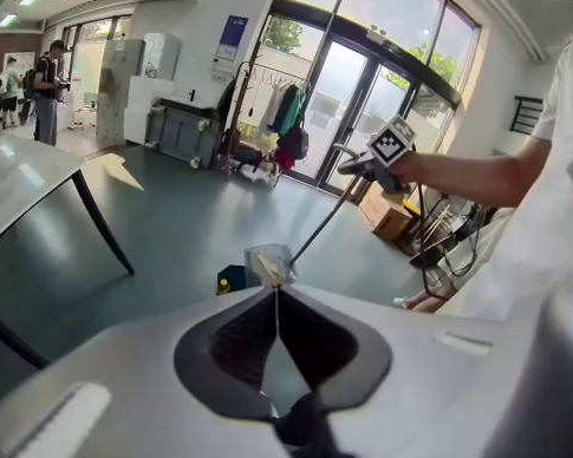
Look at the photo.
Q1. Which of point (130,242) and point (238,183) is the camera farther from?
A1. point (238,183)

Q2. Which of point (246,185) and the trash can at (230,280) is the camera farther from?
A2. point (246,185)

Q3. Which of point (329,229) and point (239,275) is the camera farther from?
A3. point (329,229)

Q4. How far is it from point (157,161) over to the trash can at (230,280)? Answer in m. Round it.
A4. 2.0

